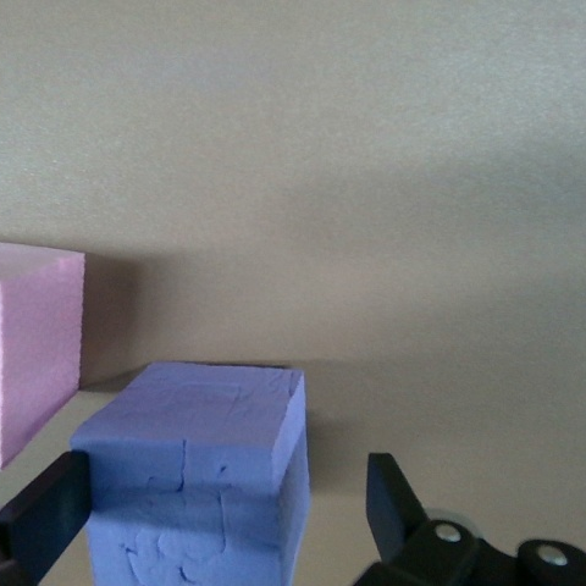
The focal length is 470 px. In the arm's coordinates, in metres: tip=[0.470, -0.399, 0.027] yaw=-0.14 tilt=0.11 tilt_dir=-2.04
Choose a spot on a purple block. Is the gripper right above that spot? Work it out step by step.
Purple block: pixel (194, 476)
Spot straight below the gripper: (229, 477)
Gap right in the picture ≈ -0.007 m
Gap up in the picture ≈ 0.014 m
Picture right, in the arm's axes = (cos(yaw), sin(yaw)) = (cos(-0.14), sin(-0.14)) = (0.990, -0.140)
Picture up, in the arm's axes = (-sin(yaw), cos(yaw)) = (0.140, 0.990)
Move = gap right × picture right + gap up × picture up = -0.007 × (0.990, -0.140) + 0.014 × (0.140, 0.990) = (-0.005, 0.015) m
Goal = tip + move = (0.470, -0.399) + (-0.005, 0.015) = (0.465, -0.384) m
Distance to move = √((-0.005)² + 0.015²) = 0.016 m
Lined up (within 0.02 m)? 0.016 < 0.02, so yes
